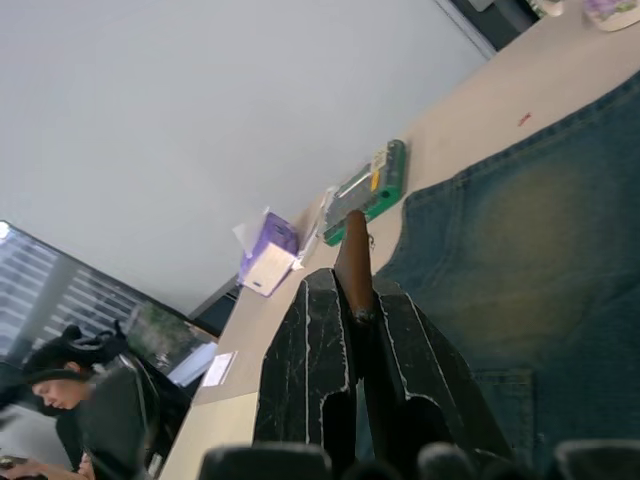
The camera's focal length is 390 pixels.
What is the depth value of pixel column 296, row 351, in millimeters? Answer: 65 mm
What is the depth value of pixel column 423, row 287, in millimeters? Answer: 347 mm
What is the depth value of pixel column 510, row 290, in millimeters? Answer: 269 mm
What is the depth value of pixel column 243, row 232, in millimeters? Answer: 674 mm
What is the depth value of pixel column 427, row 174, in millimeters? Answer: 465 mm
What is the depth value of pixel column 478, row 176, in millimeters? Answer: 373 mm
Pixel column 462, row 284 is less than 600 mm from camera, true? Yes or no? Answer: yes
